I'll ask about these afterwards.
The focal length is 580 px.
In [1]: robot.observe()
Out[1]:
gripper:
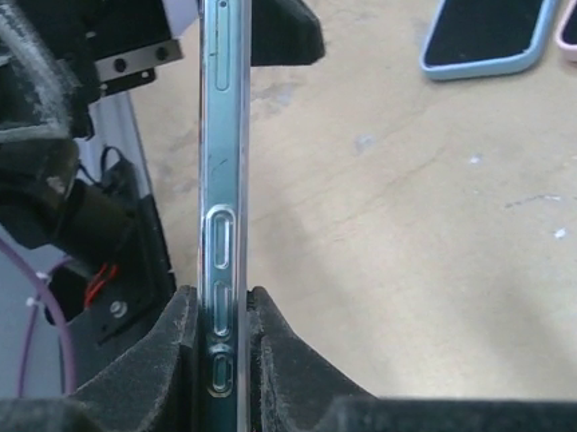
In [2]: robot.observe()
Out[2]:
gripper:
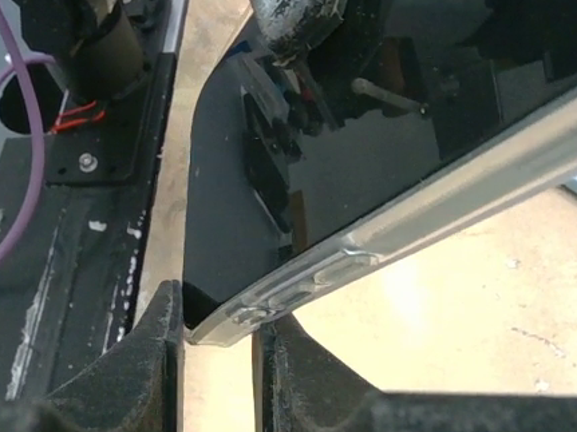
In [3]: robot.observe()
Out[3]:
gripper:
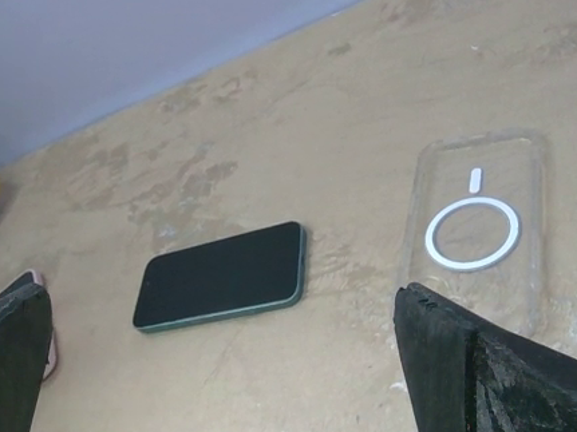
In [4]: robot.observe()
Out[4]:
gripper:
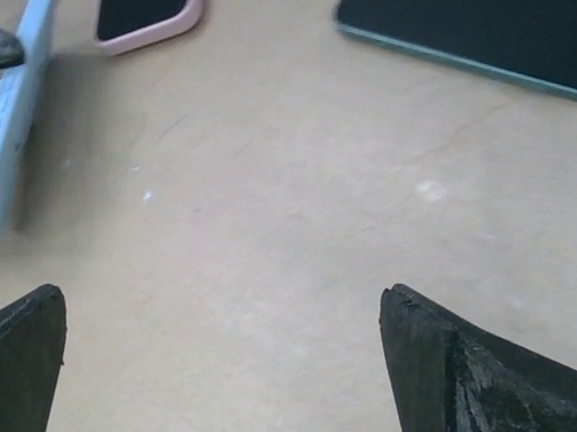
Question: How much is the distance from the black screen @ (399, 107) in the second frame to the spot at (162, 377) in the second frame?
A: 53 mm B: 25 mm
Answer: A

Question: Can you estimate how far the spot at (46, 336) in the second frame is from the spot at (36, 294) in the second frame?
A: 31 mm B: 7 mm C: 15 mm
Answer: A

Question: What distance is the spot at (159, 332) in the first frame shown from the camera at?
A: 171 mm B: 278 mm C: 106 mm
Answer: C

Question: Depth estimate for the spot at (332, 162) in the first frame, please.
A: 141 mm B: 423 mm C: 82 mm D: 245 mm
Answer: B

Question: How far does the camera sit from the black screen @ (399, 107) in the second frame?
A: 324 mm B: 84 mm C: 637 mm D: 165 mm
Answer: B

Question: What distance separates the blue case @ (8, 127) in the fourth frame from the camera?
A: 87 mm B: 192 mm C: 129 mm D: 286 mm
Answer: D

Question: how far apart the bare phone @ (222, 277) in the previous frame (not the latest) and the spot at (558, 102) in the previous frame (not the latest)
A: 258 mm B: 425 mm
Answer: A

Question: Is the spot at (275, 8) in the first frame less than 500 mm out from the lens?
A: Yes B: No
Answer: A

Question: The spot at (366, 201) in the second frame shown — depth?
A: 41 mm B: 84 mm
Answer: B

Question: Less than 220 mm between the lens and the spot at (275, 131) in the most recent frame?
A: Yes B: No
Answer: B

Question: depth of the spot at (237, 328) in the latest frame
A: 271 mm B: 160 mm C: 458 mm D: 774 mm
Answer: A

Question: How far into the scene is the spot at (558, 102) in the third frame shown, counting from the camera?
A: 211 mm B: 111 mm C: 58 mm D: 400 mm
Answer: D

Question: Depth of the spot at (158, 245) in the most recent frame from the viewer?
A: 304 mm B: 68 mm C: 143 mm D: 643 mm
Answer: A

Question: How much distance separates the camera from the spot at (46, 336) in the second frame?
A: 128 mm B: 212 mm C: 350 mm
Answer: C

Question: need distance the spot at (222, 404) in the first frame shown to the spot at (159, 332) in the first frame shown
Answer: 21 mm

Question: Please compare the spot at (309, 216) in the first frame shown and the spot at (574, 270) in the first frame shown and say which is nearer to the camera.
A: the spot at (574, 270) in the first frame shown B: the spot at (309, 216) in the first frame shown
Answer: A

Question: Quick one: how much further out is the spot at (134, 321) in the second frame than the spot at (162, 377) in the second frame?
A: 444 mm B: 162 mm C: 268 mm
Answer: C

